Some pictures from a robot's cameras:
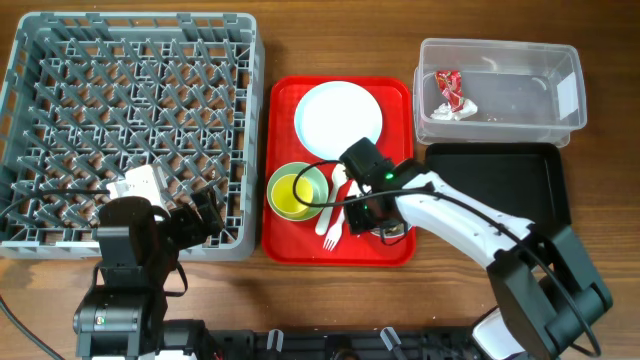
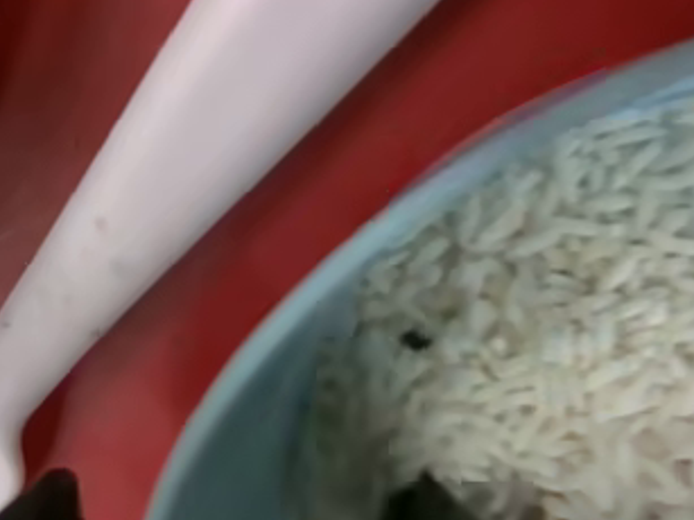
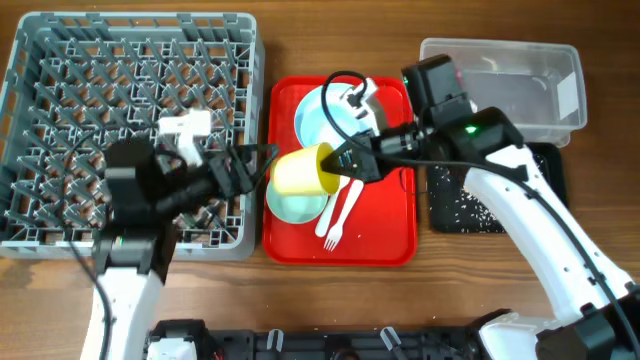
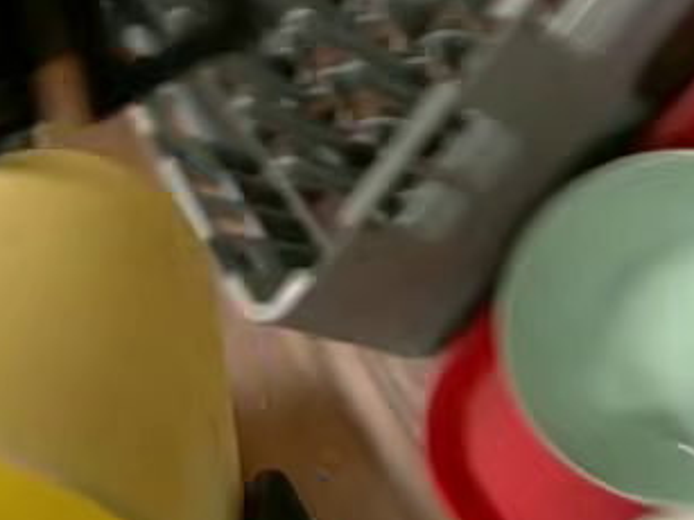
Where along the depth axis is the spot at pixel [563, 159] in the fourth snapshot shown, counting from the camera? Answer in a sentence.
The depth at the spot at pixel [563, 159] in the fourth snapshot shown is 32.3 cm.
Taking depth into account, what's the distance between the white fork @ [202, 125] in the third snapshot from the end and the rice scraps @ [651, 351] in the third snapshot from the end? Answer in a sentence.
Measured in 3D, the distance from the white fork @ [202, 125] in the third snapshot from the end to the rice scraps @ [651, 351] in the third snapshot from the end is 6.2 cm.
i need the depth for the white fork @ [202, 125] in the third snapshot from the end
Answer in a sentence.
The range from the camera to the white fork @ [202, 125] in the third snapshot from the end is 8.3 cm.
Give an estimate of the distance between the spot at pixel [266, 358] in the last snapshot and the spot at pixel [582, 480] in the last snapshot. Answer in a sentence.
In the real scene, the spot at pixel [266, 358] in the last snapshot and the spot at pixel [582, 480] in the last snapshot are separated by 20.7 cm, point to point.
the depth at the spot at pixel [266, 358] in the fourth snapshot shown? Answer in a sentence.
Seen from the camera, the spot at pixel [266, 358] in the fourth snapshot shown lies at a depth of 46.3 cm.
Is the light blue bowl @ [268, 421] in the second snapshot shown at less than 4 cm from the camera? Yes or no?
No
